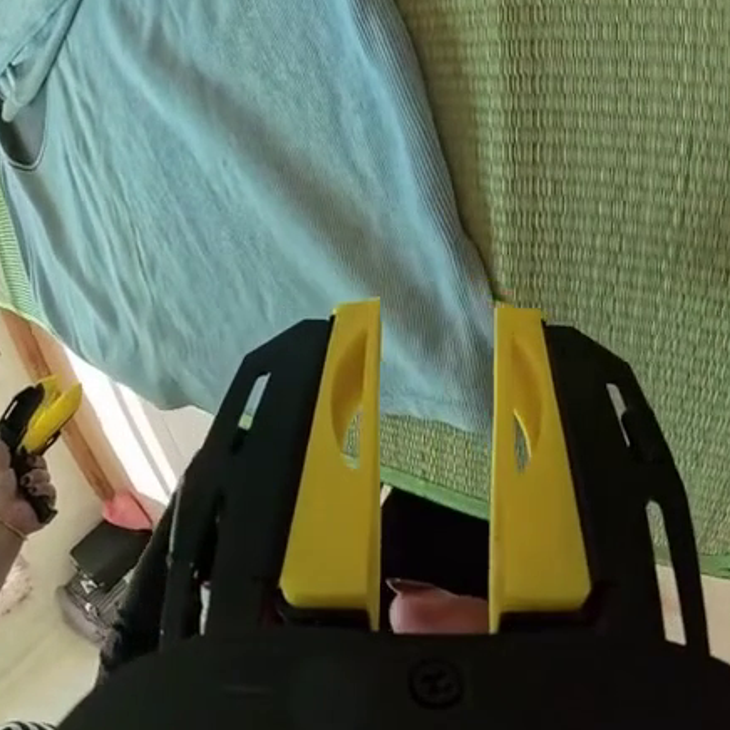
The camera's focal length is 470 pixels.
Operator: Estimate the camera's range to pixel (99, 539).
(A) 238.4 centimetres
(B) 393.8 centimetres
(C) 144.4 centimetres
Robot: (B)
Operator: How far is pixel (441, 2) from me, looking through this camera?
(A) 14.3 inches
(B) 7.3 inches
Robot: (B)
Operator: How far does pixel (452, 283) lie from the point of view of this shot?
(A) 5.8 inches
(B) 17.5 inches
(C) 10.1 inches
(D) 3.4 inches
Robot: (C)
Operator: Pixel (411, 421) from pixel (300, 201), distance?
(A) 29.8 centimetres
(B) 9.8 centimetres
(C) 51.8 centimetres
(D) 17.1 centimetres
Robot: (D)
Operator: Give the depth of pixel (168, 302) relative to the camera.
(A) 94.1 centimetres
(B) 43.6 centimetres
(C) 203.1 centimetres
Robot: (B)
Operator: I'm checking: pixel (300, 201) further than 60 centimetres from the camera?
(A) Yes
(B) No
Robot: (B)
